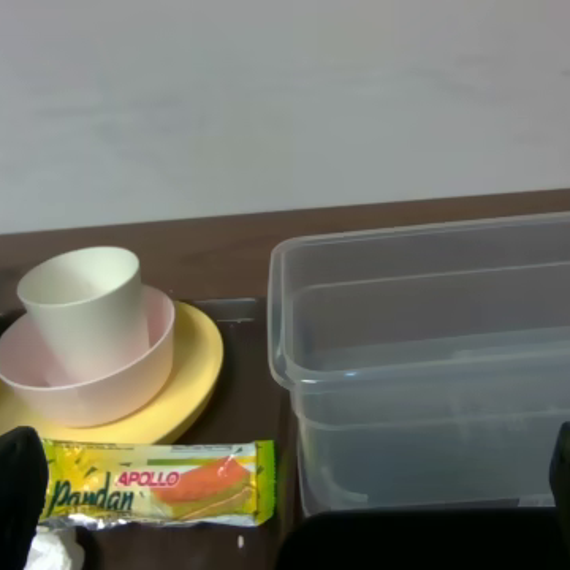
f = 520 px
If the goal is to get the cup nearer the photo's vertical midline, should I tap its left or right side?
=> left
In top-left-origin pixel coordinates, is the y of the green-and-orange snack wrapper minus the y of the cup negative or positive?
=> positive
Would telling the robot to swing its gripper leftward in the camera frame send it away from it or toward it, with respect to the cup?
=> toward it
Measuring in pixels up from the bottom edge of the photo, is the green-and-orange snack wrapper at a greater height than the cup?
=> no
